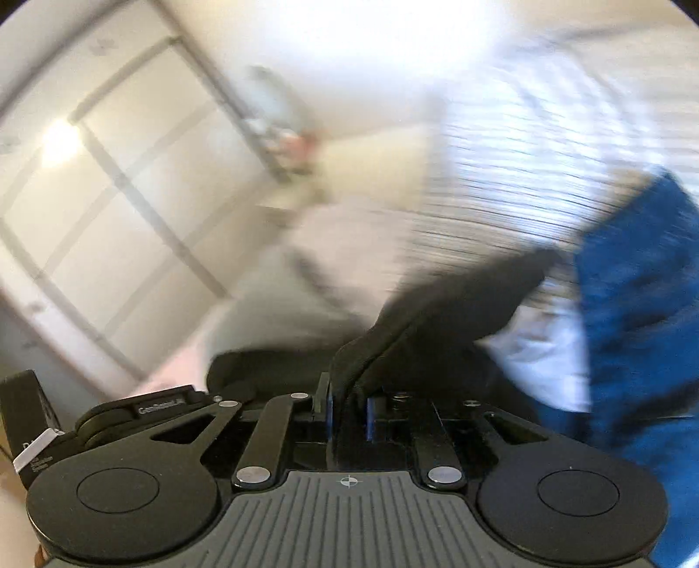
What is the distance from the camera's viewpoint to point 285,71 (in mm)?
1083

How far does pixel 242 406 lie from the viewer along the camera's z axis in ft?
0.291

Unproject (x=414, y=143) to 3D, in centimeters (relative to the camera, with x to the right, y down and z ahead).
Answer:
(15.2, -38.3, 70.8)

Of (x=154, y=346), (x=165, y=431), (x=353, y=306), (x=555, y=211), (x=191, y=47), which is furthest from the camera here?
(x=154, y=346)

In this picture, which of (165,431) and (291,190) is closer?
(165,431)

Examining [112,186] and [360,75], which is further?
[112,186]

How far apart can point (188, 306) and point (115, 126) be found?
47.57 inches

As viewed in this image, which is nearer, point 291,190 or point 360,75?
point 360,75

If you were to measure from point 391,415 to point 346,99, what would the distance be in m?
1.138

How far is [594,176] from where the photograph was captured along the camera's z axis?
0.293 meters

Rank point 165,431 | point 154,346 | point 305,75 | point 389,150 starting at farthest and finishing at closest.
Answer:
point 154,346
point 305,75
point 389,150
point 165,431

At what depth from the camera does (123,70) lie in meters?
1.130

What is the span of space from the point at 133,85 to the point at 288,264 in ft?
5.307

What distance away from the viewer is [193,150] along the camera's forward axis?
1.536 meters

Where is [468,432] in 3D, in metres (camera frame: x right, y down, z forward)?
(0.031, 0.034, 0.076)

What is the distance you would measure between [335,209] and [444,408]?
0.971 metres

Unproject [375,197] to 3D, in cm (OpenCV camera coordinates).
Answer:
(6.8, -29.4, 87.9)

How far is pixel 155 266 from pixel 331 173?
1.251 m

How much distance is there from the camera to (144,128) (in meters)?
1.357

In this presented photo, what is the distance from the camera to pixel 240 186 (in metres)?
1.718

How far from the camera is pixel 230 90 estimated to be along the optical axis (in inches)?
58.72

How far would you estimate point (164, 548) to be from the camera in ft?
0.109

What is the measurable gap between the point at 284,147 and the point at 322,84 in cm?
65.5
